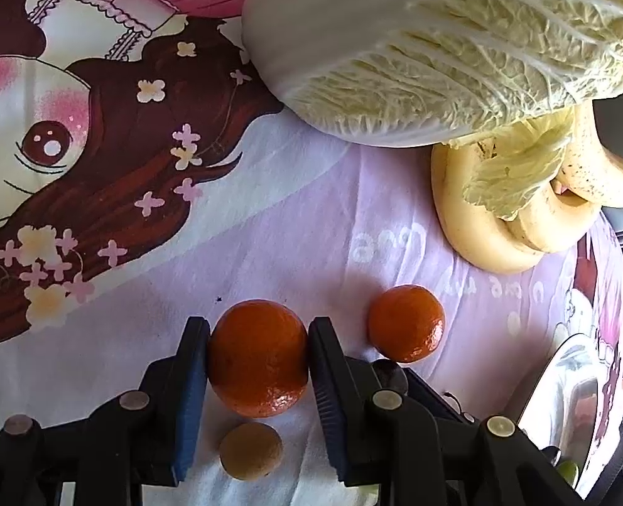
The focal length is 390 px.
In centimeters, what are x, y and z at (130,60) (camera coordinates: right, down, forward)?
(-7.7, -8.4, 13.8)

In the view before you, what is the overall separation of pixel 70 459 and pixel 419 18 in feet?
0.463

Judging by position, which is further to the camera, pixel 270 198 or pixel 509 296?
pixel 509 296

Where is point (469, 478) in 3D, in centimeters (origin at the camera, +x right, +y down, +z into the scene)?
(3.7, 5.0, 7.0)

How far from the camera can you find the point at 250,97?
6.65 inches

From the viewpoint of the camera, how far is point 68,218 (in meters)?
0.123

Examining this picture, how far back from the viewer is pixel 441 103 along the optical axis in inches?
4.62

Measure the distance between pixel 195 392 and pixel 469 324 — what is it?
0.631ft

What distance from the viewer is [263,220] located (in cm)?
16.4

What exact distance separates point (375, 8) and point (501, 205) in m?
0.093

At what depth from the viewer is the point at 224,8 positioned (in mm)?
171

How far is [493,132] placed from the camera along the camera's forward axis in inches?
5.34

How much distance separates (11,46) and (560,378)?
46.2 centimetres

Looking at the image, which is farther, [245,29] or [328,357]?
[245,29]

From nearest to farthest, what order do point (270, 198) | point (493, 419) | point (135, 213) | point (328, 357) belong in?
1. point (493, 419)
2. point (328, 357)
3. point (135, 213)
4. point (270, 198)

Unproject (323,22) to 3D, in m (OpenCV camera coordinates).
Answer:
(0.006, -0.075, 0.111)

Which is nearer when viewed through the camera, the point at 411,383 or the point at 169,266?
the point at 169,266

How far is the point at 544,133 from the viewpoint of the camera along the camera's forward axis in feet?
0.407

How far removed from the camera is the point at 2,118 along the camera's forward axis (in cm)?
10.9

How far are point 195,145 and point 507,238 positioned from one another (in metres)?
0.192

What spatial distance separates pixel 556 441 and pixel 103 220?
1.404 ft

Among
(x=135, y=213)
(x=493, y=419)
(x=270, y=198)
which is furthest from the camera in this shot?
(x=270, y=198)

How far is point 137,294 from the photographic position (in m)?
0.134
